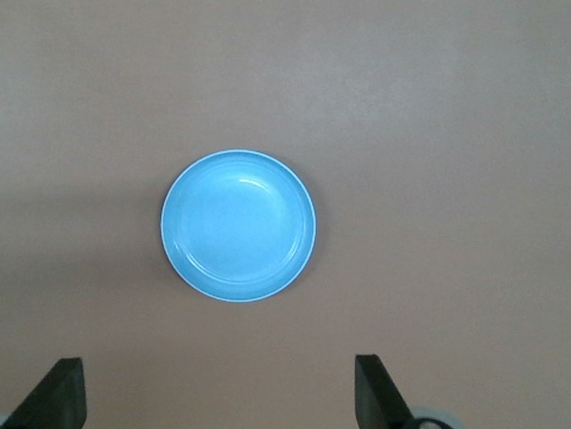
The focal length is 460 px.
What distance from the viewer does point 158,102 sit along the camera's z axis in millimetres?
576

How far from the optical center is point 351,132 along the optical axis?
59.5 cm

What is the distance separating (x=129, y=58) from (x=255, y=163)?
20.9 cm

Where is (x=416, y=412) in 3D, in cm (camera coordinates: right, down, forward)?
(18.1, 27.7, 66.6)

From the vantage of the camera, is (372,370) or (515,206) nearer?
(372,370)

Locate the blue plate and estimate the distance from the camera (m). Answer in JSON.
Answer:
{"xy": [239, 226], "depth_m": 0.601}

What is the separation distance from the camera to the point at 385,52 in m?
0.58

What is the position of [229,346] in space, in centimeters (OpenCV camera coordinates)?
(-7.8, 18.1, 63.7)

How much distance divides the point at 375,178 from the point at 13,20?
1.666 ft

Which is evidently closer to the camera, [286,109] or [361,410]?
[361,410]

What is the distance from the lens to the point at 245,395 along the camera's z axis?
65.1 cm

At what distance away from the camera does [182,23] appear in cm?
56.1

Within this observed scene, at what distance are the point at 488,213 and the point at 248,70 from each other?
0.36 meters

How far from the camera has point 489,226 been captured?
0.62 meters

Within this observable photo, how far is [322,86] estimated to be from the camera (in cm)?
58.3

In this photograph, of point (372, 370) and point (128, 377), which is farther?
point (128, 377)

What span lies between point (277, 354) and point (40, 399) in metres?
0.55

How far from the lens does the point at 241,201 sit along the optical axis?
0.59 meters
